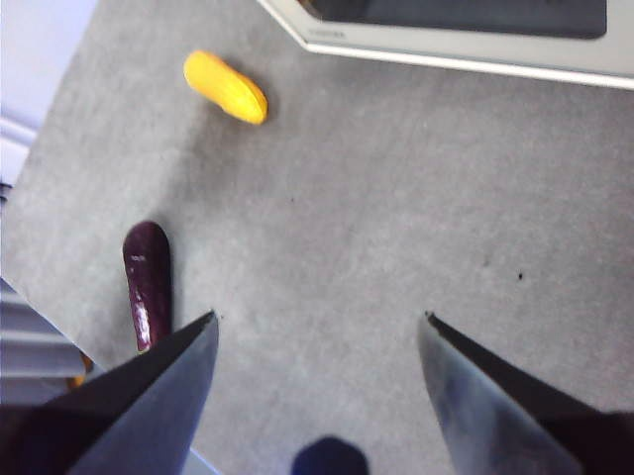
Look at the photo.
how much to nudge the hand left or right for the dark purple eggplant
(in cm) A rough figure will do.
left 18 cm
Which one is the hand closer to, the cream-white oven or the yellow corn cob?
the cream-white oven
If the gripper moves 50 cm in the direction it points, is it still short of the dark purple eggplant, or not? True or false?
false
